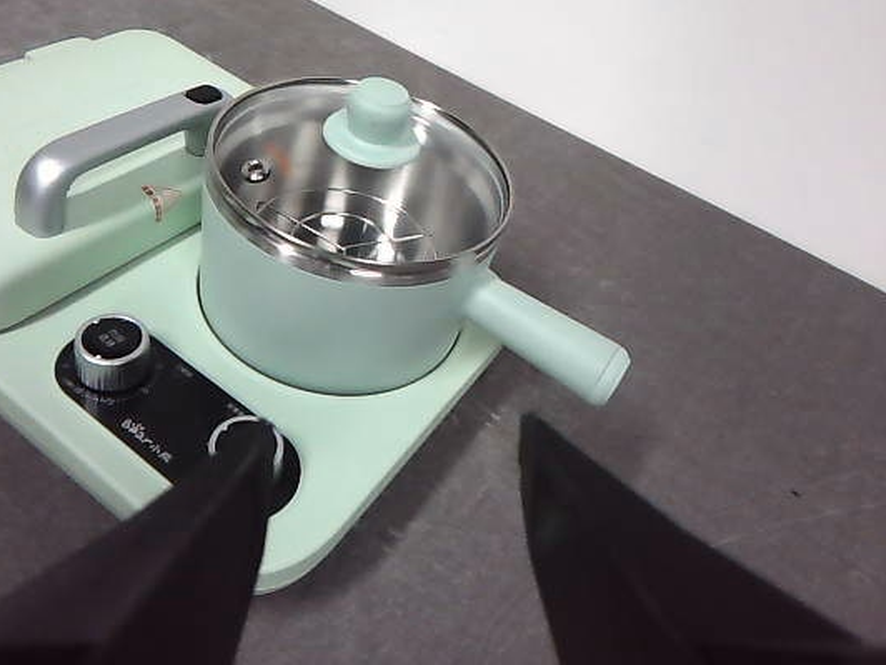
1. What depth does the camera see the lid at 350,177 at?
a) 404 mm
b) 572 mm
a)
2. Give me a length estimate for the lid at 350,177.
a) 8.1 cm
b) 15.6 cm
b)
